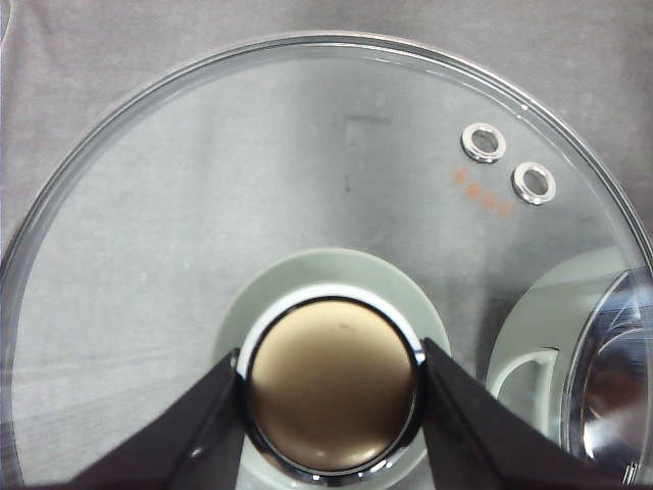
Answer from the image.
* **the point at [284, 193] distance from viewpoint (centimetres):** 42.7
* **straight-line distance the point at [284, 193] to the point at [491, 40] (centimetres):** 24.5
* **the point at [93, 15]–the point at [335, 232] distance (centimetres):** 31.0
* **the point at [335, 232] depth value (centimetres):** 41.8
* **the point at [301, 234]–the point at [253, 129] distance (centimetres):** 10.8
